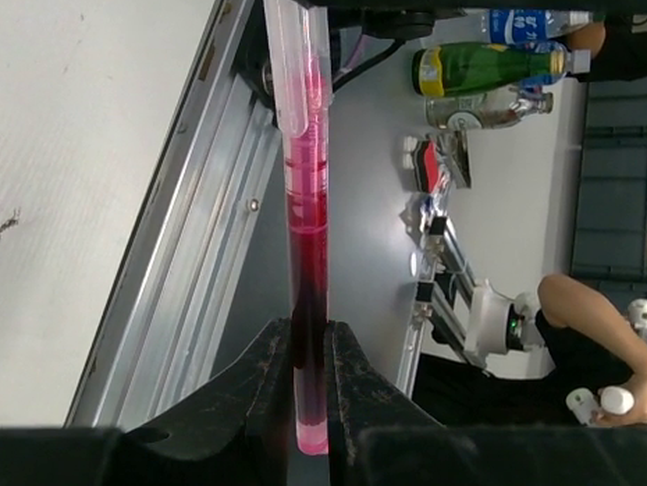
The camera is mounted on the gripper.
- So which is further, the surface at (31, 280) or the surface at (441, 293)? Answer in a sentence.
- The surface at (441, 293) is deeper.
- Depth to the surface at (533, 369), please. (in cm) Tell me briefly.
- 113.2 centimetres.
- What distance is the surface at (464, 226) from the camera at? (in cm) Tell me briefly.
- Approximately 250.6 centimetres.
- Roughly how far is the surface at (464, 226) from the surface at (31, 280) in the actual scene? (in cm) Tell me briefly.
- Somewhere around 237.7 centimetres.
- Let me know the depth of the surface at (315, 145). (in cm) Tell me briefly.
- Approximately 11.3 centimetres.
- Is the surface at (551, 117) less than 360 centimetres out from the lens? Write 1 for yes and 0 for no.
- 1
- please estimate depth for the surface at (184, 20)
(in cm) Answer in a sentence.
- I'd estimate 35.3 centimetres.
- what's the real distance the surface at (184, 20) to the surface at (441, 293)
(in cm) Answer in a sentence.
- It comes to 63.3 centimetres.
